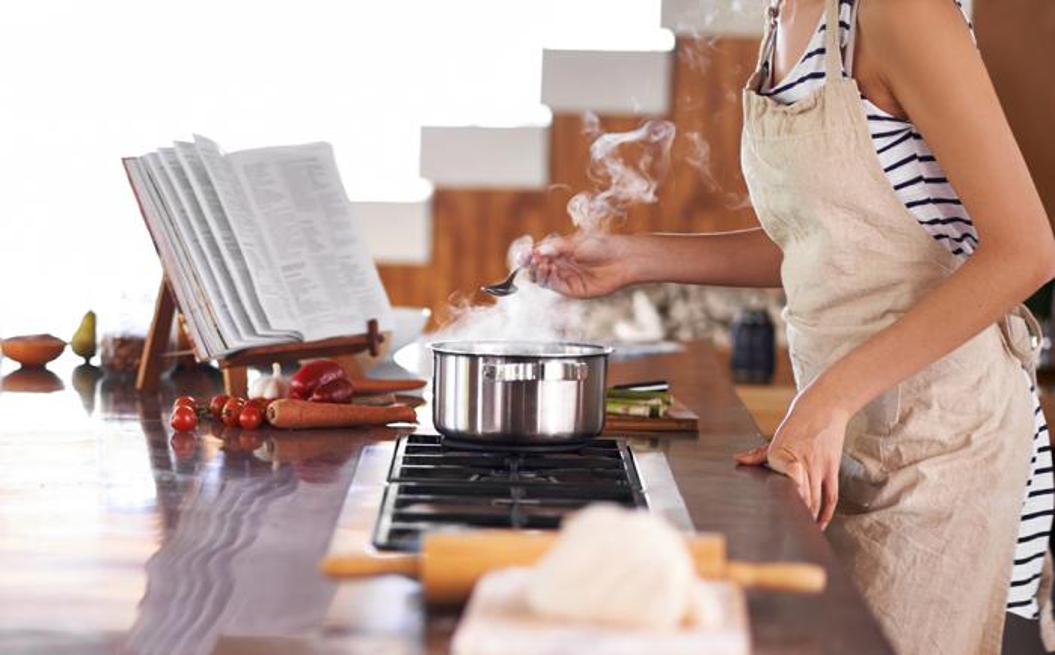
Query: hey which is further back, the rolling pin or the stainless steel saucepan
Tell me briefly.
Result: I'd go with the stainless steel saucepan.
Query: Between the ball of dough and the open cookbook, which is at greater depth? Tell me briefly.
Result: That's the open cookbook.
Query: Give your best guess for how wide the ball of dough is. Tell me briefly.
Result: roughly 0.12 metres
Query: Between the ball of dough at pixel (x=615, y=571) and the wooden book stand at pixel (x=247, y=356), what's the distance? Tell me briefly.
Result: The distance is about 1.29 metres.
